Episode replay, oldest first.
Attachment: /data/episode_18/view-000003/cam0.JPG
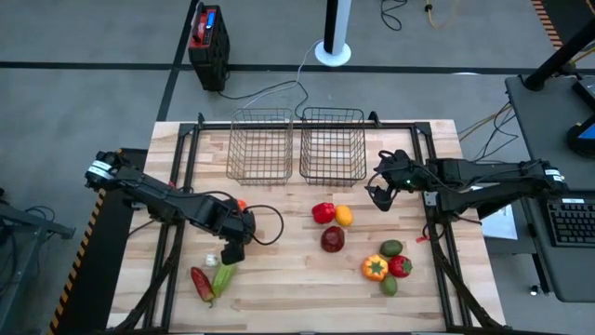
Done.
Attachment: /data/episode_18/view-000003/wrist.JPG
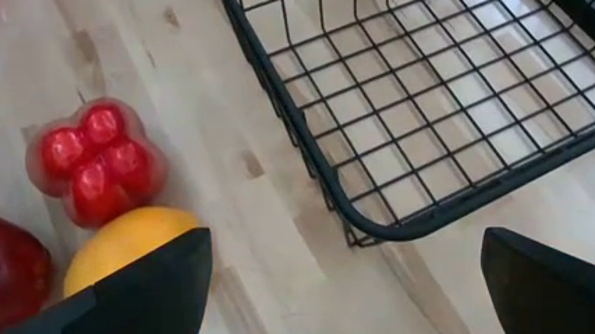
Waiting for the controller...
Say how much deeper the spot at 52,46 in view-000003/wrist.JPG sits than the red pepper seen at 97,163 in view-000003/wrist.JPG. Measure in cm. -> 12.0 centimeters
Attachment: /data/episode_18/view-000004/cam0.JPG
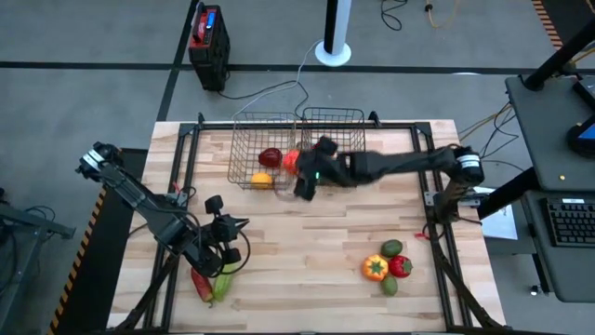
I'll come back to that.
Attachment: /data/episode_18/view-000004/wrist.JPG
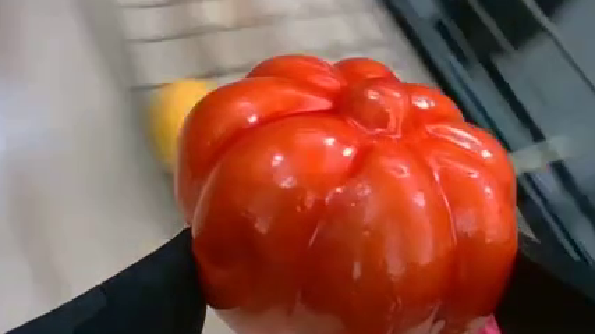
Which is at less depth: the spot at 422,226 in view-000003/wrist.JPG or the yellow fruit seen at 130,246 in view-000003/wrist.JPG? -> the spot at 422,226 in view-000003/wrist.JPG
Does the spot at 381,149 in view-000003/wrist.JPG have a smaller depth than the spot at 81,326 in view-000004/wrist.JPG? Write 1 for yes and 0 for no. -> 0
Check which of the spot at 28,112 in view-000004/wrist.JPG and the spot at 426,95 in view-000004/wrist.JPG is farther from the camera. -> the spot at 28,112 in view-000004/wrist.JPG
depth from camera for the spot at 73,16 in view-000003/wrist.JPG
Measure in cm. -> 35.8 centimeters
